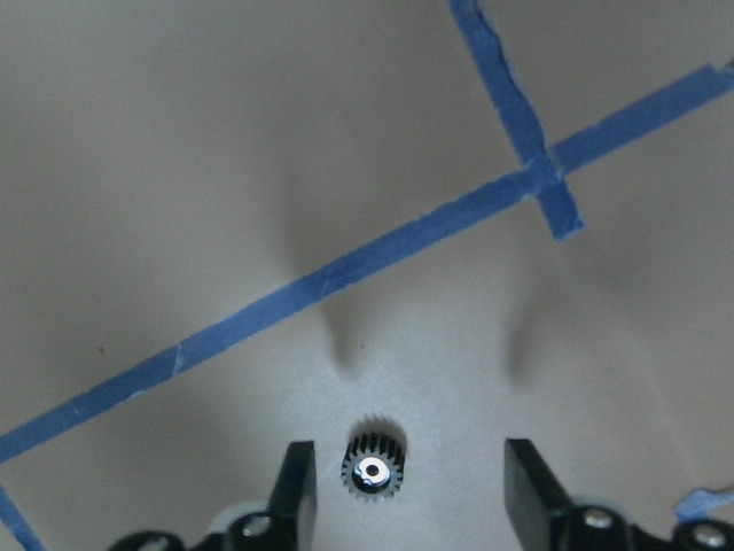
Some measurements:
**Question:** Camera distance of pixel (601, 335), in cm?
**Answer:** roughly 17.4 cm

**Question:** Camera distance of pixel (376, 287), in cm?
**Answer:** roughly 17.8 cm

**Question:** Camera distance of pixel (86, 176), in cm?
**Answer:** roughly 18.0 cm

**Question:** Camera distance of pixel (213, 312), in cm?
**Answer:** roughly 18.7 cm

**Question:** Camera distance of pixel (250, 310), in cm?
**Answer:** roughly 18.5 cm

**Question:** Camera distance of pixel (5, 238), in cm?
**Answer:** roughly 18.9 cm

